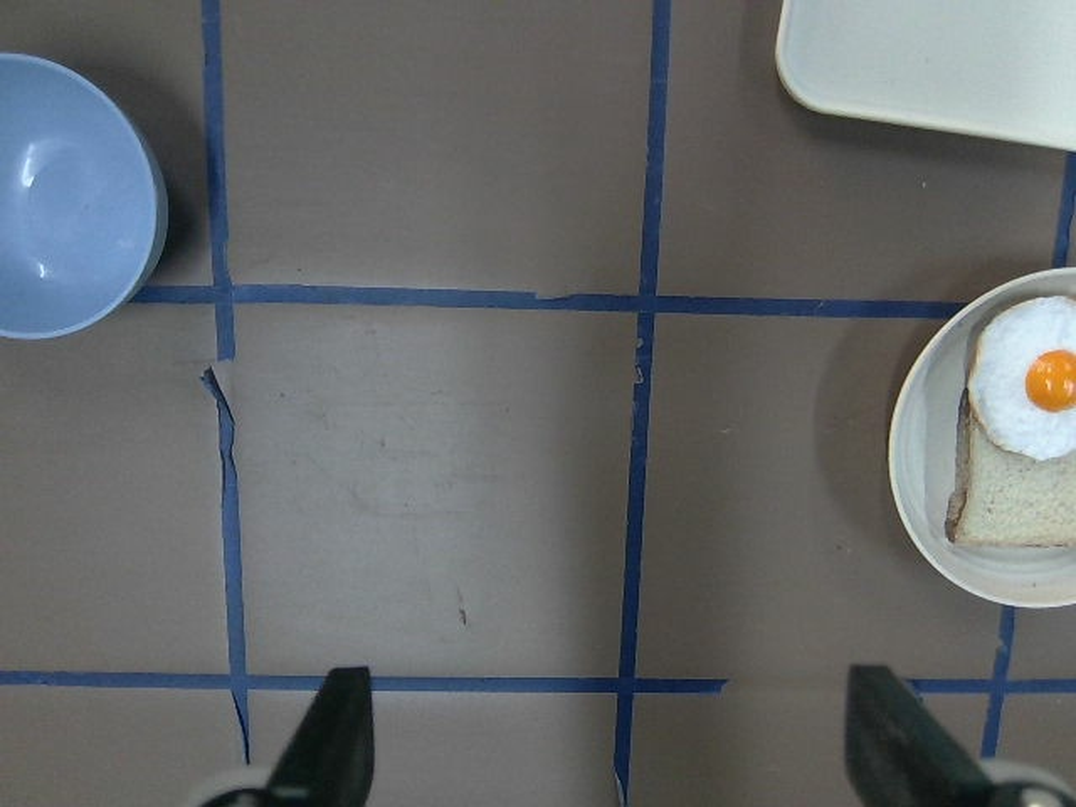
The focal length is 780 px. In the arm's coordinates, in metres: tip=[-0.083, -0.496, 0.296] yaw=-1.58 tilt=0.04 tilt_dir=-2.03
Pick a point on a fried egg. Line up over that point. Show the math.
Fried egg: at (1021, 379)
Spot straight below the gripper: (547, 436)
Gap right in the image ≈ 0.265 m
Gap up in the image ≈ 0.031 m
Image right, in the arm's axes = (cos(yaw), sin(yaw)) = (cos(-1.58), sin(-1.58)) = (-0.009, -1.000)
Image up, in the arm's axes = (-sin(yaw), cos(yaw)) = (1.000, -0.009)
Move = gap right · image right + gap up · image up = 0.265 · (-0.009, -1.000) + 0.031 · (1.000, -0.009) = (0.029, -0.265) m
Goal = tip + move = (-0.083, -0.496) + (0.029, -0.265) = (-0.054, -0.761) m
Length of the move = √(0.029² + (-0.265)²) = 0.267 m
Already lined up (within 0.02 m)? 0.267 ≥ 0.02, so no
